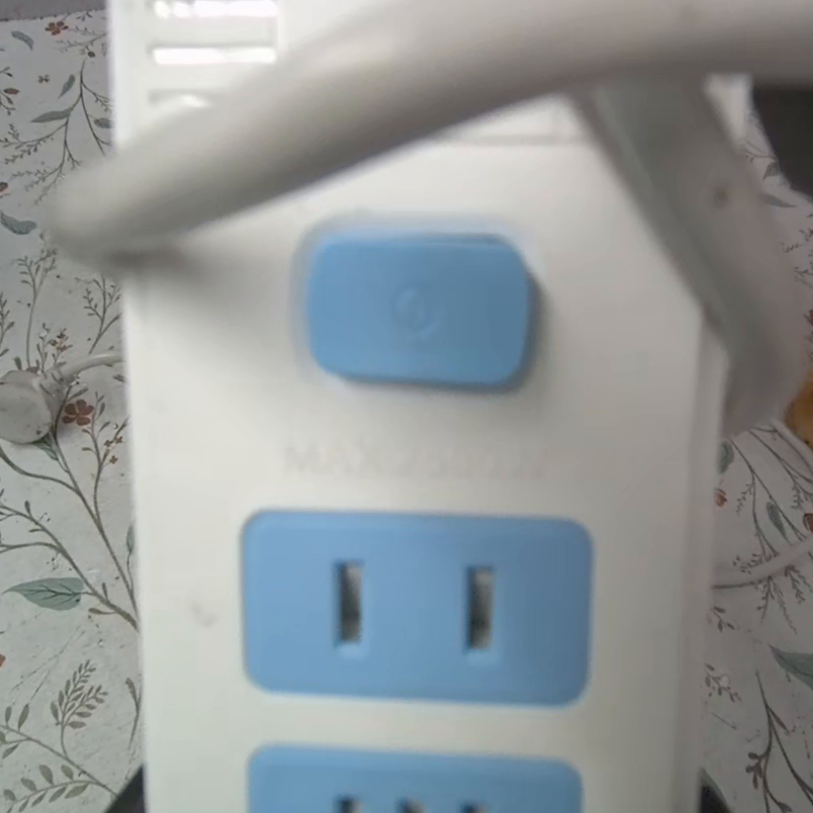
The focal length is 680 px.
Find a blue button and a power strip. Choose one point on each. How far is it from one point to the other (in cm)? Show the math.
Blue button: pixel (419, 302), depth ≈ 6.1 cm
Power strip: pixel (426, 383), depth ≈ 6.2 cm
Difference across the image ≈ 0.7 cm
Depth difference = 6.2 − 6.1 = 0.1 cm
Straight-line distance = √(difference across the image² + depth difference²) = √(0.7² + 0.1²) = 0.7 cm
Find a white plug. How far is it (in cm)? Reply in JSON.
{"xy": [21, 403], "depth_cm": 34.4}
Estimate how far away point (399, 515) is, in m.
0.07
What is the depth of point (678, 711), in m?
0.07
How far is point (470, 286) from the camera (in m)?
0.06
